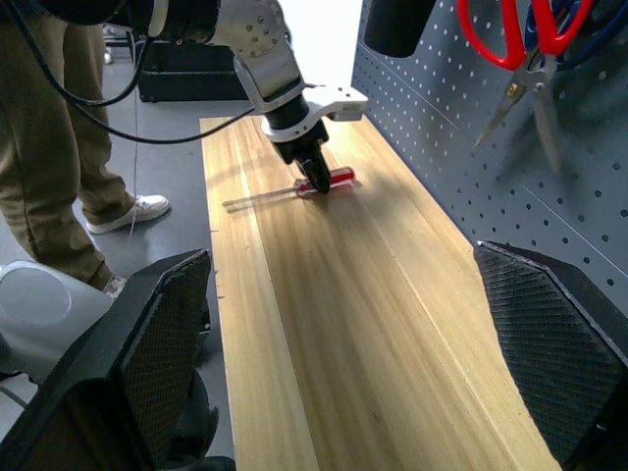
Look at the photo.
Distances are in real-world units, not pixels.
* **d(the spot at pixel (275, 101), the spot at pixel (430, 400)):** 30.7 centimeters.
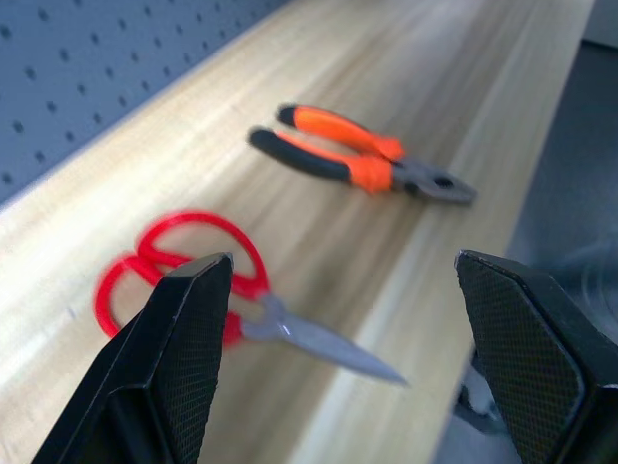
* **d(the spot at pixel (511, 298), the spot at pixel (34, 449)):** 20.7 centimeters.
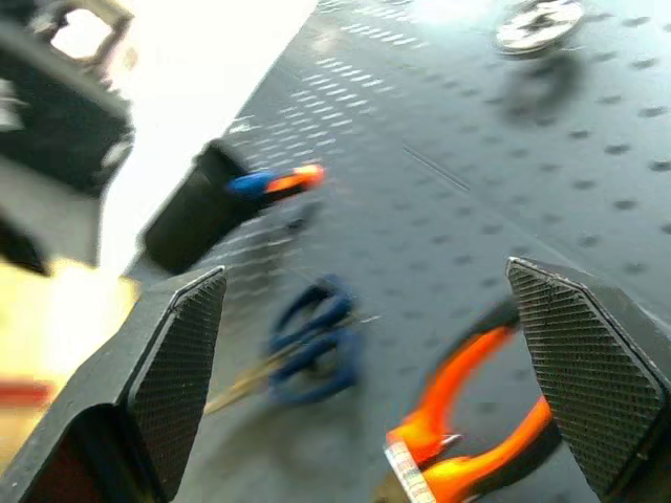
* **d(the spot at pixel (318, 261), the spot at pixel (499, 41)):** 21.3 centimeters.
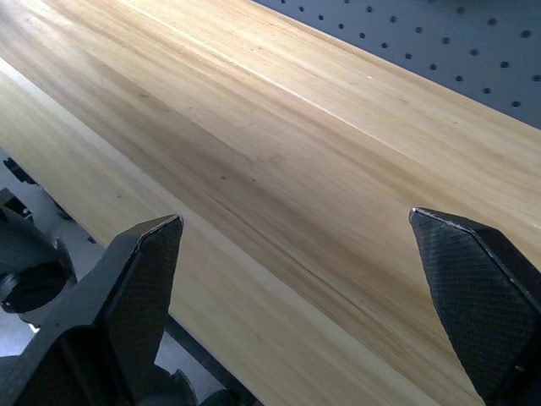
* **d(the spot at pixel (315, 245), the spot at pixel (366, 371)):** 7.6 centimeters.
